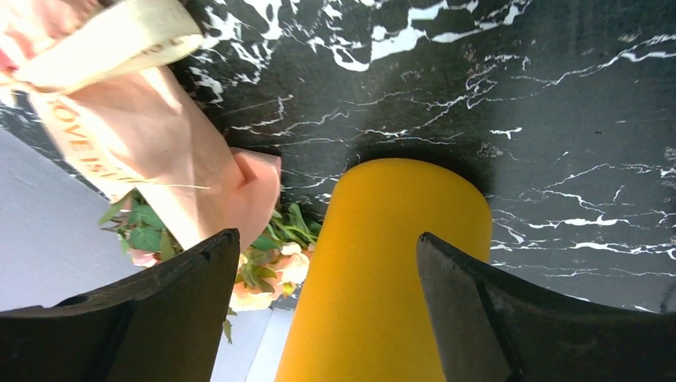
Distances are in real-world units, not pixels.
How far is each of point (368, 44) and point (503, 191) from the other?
0.459 feet

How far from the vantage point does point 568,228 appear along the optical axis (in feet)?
0.820

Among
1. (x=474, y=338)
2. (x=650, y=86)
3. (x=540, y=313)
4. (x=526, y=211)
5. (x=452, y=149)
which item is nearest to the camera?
(x=540, y=313)

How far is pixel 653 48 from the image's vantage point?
14.0 centimetres

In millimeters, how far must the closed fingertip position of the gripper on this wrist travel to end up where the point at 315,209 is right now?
202

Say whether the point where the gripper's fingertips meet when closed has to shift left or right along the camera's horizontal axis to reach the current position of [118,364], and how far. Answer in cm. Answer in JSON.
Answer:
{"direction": "left", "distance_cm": 3.9}

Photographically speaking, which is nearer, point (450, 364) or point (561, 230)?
point (450, 364)

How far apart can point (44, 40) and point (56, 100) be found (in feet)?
0.106

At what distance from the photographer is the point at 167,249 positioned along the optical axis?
373 millimetres

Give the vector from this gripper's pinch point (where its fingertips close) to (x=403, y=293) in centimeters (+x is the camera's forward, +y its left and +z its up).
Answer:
(3.2, -4.0, -3.4)

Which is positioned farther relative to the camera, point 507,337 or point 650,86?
point 650,86

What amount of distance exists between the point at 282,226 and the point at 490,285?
28.4 centimetres

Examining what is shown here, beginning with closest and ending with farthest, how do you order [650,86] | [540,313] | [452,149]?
[540,313], [650,86], [452,149]

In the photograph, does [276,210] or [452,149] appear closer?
[452,149]

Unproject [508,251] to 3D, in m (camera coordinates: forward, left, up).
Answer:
(0.299, -0.155, -0.049)

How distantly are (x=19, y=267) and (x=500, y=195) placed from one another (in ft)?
1.937

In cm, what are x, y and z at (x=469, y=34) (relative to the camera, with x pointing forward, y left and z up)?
(15.9, -6.4, 7.5)

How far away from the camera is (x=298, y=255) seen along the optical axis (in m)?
0.368

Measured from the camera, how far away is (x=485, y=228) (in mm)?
223

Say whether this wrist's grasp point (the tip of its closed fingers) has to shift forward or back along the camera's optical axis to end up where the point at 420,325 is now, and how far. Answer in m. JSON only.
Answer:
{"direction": "forward", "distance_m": 0.025}

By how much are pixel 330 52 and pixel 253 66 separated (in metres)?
0.055

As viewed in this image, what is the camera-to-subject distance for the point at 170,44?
187mm

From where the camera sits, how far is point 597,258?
0.268 metres

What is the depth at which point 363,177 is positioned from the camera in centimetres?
23.1

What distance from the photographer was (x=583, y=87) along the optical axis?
0.532 ft

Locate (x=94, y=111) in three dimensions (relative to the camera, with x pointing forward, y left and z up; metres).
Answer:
(0.196, 0.136, 0.048)

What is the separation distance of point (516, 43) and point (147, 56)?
189mm
